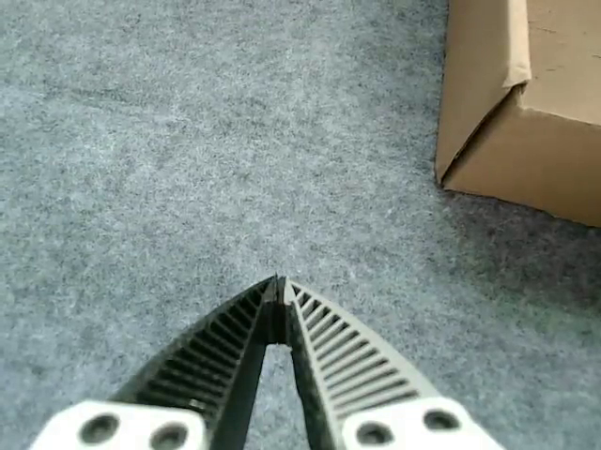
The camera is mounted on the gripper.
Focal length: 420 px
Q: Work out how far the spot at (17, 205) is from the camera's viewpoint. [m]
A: Around 0.165 meters.
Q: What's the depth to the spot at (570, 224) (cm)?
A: The camera is 17.6 centimeters from the spot at (570, 224).
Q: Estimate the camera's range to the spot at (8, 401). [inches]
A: About 5.5 inches from the camera.
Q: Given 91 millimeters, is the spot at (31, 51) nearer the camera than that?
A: no
